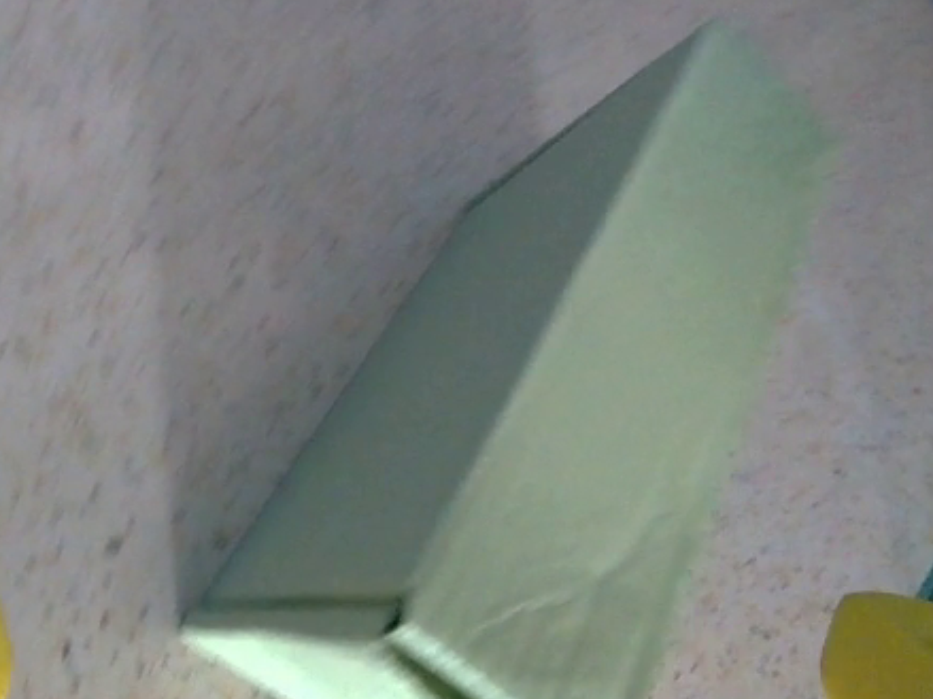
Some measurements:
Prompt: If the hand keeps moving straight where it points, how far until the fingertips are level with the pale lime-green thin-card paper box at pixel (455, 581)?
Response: 1.6cm

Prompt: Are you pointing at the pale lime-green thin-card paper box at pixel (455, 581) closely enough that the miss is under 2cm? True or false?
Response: True

